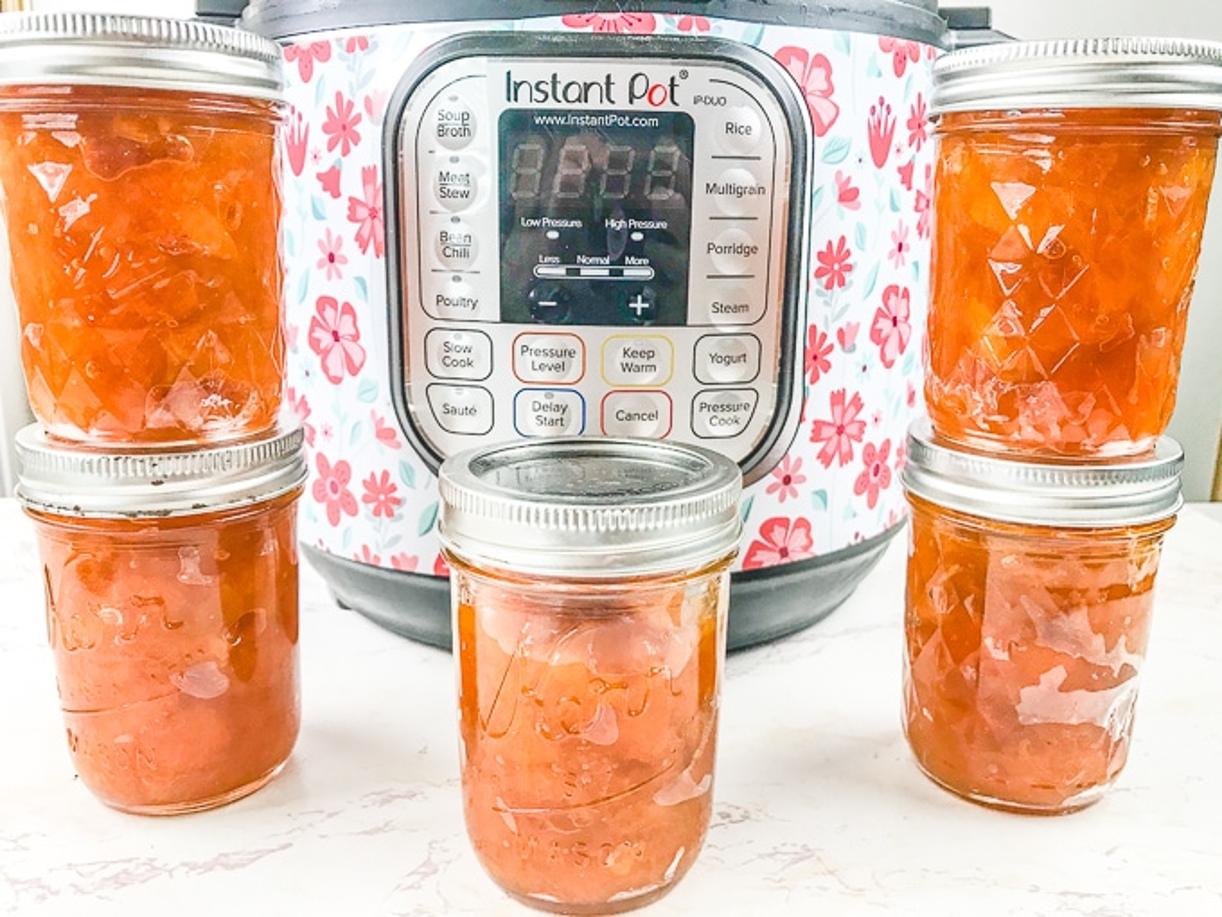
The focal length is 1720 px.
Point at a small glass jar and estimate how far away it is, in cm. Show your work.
Position in the image: (590, 658)
Edge pixels: (586, 910), (590, 439)
Span in the image = √((590 − 586)² + (910 − 439)²) = 471 px
Actual span ≈ 12.6 cm
Distance = focal length × actual span ÷ span in the image = 1720 × 12.6 ÷ 471 = 46.0 cm
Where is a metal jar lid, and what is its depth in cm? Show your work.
Position in the image: (588, 506)
Edge pixels: (441, 506), (735, 506)
Span in the image = 735 − 441 = 294 px
Actual span ≈ 7.9 cm
Distance = focal length × actual span ÷ span in the image = 1720 × 7.9 ÷ 294 = 46.2 cm
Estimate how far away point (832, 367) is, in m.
0.57
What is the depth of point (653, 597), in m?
0.46
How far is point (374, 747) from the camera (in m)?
0.55
